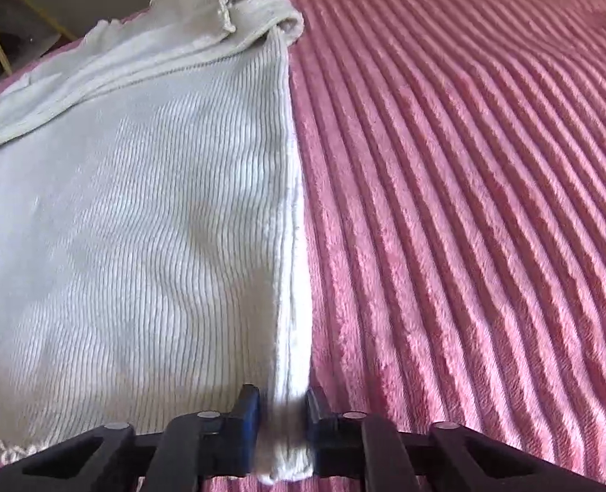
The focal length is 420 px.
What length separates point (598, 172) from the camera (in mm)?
178

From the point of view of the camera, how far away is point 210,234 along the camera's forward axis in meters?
0.209

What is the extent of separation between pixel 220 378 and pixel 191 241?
87 mm

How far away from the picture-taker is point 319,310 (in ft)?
0.560

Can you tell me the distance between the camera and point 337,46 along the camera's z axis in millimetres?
292

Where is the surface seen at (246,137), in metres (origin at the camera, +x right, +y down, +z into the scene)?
(-0.033, -0.065, 0.242)

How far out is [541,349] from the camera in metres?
0.140

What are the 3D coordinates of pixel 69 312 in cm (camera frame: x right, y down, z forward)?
(-13.3, 3.5, 21.2)

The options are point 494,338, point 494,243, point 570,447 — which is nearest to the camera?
point 570,447

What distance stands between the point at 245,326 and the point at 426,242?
8.6 cm

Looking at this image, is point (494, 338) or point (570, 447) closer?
point (570, 447)

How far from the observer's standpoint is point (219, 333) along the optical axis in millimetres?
167

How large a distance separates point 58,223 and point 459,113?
0.272m

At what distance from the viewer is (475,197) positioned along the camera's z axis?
0.613 ft

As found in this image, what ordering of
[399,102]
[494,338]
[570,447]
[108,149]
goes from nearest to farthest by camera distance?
[570,447], [494,338], [399,102], [108,149]

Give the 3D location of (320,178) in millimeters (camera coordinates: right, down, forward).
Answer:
(9, -35, 215)

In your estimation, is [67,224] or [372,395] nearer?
[372,395]

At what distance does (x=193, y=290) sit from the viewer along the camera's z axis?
19.2cm

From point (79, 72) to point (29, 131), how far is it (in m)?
0.083

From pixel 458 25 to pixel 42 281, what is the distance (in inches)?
13.84

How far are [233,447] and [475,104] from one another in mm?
218

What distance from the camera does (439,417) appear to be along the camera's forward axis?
13.3 cm

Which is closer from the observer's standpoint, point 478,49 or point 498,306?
point 498,306
